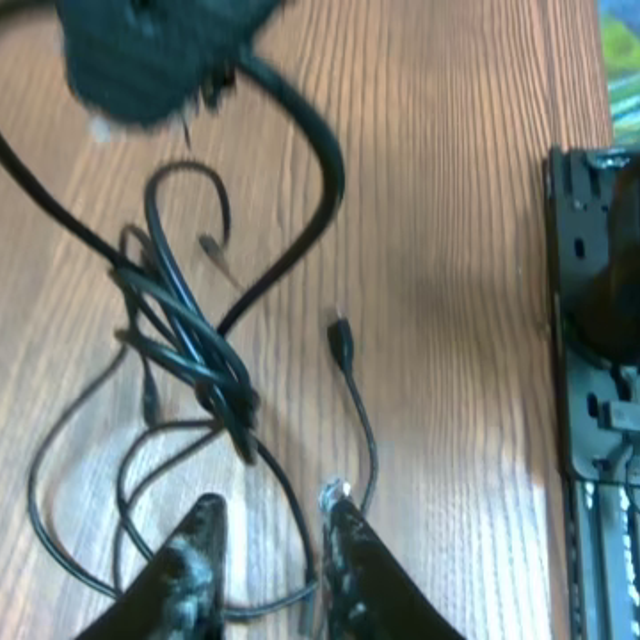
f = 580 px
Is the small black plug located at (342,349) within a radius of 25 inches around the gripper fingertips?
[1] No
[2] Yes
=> [2] Yes
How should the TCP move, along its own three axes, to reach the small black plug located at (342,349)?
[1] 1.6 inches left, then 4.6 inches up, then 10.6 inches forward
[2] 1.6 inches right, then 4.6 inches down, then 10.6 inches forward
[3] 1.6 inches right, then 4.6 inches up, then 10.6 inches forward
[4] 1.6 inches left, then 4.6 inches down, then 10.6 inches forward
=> [2] 1.6 inches right, then 4.6 inches down, then 10.6 inches forward
